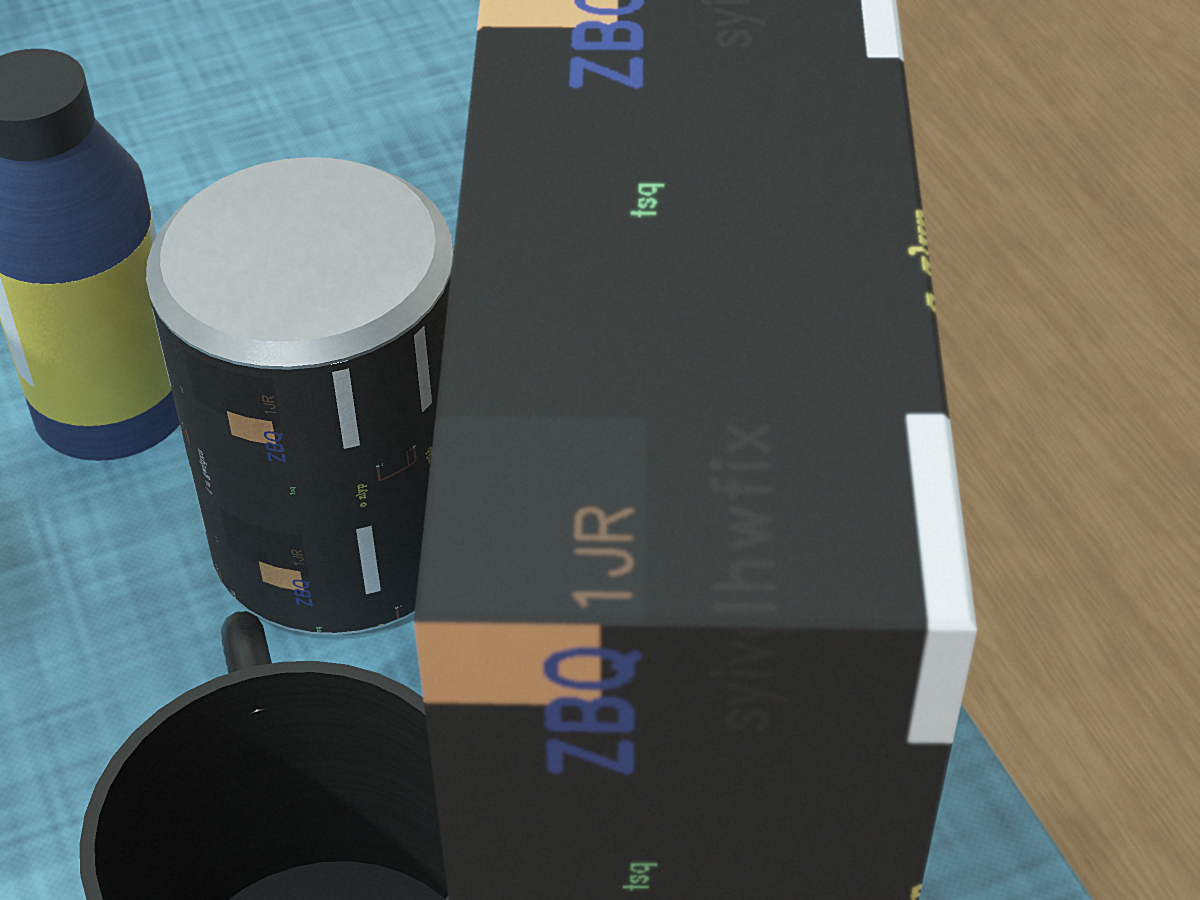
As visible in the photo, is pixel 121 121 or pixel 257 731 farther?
pixel 121 121

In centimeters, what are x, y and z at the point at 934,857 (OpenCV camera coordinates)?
(8.2, 10.0, 49.5)

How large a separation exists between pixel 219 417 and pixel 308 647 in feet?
0.278

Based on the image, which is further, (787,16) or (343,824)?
(343,824)

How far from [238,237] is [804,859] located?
287 mm

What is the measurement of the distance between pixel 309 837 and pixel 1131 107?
1.614m

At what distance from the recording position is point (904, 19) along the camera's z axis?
2.026 m

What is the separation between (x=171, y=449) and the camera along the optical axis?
58.9 cm

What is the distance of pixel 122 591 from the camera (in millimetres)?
553

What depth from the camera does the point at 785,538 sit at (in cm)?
21.5

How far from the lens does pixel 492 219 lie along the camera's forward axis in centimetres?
25.0

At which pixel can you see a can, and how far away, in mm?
(308, 382), 466 mm

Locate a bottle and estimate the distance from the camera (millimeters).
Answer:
[76, 267], 532 millimeters

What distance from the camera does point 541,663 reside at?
214mm

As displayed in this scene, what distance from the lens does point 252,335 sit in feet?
1.520

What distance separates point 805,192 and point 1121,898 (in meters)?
1.198

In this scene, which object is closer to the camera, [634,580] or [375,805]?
[634,580]

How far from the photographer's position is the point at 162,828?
44.4cm

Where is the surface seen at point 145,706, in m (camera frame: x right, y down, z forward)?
(-0.119, 0.067, 0.527)
